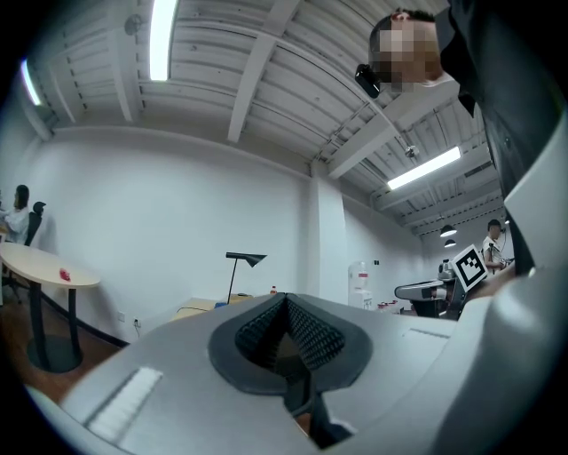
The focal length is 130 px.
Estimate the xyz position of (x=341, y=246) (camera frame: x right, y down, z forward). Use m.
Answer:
(0.802, 0.278, 1.763)

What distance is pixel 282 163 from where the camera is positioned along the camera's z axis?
190.1 cm

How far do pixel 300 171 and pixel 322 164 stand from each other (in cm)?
46.6

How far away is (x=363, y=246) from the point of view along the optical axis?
2356mm

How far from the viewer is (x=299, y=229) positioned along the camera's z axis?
1.824 metres

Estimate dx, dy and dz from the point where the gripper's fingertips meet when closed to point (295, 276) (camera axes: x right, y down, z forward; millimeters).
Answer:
(137, 578, 1508)

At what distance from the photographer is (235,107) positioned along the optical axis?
114.4 cm

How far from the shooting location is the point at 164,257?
1047 mm

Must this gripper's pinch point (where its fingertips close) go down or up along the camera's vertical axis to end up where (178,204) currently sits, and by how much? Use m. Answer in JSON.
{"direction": "up", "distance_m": 0.290}

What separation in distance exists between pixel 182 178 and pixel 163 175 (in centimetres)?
23.8

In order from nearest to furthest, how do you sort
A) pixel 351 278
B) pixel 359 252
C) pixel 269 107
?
pixel 269 107
pixel 351 278
pixel 359 252

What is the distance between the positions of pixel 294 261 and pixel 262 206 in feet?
2.651

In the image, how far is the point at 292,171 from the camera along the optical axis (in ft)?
6.421

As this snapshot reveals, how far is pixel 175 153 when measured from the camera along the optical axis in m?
1.293

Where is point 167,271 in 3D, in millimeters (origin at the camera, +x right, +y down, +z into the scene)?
(-1136, 439, 1028)

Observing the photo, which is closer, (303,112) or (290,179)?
(303,112)

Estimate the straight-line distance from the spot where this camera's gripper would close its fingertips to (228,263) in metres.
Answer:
1.394

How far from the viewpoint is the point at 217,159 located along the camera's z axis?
1.541m

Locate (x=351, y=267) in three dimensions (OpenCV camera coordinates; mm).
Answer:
(1095, 657, 1990)

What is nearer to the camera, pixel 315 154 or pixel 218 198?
pixel 218 198

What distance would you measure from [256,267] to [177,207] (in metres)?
1.089

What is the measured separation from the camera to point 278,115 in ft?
4.926

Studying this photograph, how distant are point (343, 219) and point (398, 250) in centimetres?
270.7

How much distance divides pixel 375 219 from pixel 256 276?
9.710 ft

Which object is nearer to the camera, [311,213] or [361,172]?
[311,213]

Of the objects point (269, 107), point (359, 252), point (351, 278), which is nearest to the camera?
point (269, 107)

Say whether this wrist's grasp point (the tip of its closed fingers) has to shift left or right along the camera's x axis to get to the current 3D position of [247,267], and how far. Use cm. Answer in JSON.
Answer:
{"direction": "left", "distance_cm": 40.6}
